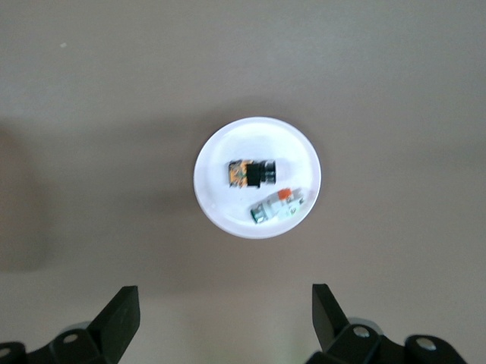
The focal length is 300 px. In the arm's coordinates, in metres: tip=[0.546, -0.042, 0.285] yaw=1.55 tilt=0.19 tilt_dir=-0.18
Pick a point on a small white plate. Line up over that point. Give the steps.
Small white plate: pixel (259, 138)
Spot straight below the gripper: (240, 168)
Offset right in the image ≈ 0.026 m
Offset up in the image ≈ 0.040 m
Image right, in the arm's axes = (cos(yaw), sin(yaw)) = (cos(1.55), sin(1.55)) = (0.021, 1.000)
Image up, in the arm's axes = (-sin(yaw), cos(yaw)) = (-1.000, 0.021)
Move = offset right × image right + offset up × image up = 0.026 × (0.021, 1.000) + 0.040 × (-1.000, 0.021) = (-0.039, 0.027) m
New position = tip + move = (0.546, -0.042) + (-0.039, 0.027) = (0.507, -0.015) m
Length of the move = √((-0.039)² + 0.027²) = 0.047 m
Lined up already (within 0.02 m)? 0.047 ≥ 0.02, so no
